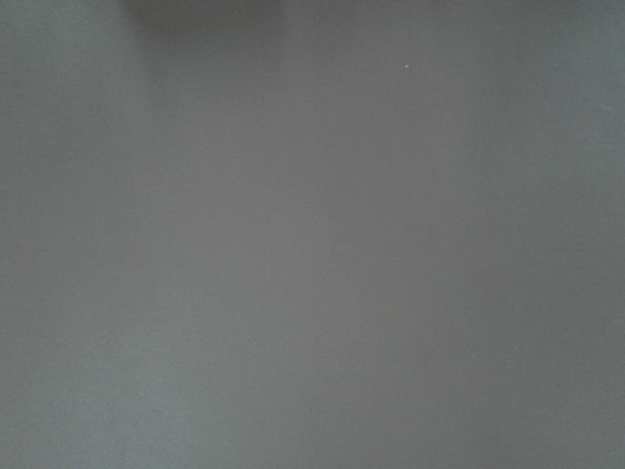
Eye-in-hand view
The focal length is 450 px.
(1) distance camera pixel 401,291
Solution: 349 mm
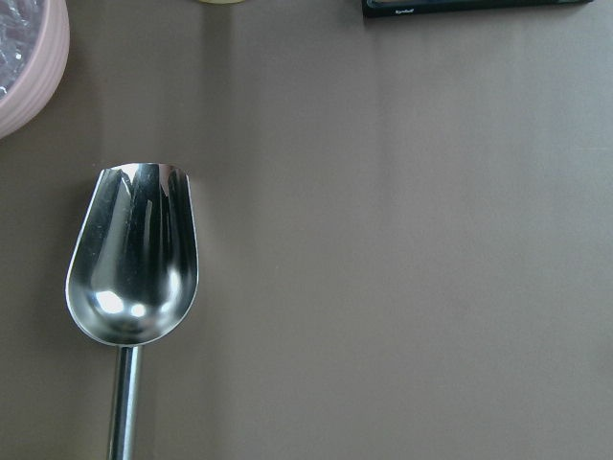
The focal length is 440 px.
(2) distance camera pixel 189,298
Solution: 350 mm
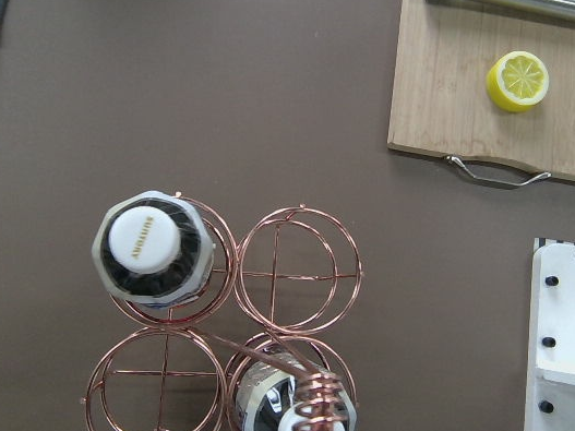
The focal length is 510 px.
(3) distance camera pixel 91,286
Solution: 469 mm
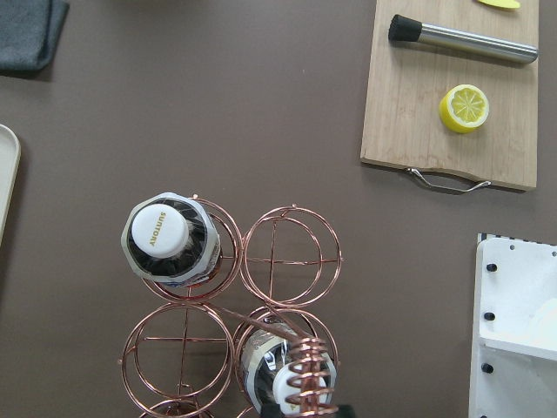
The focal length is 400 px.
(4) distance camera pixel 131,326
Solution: 463 mm
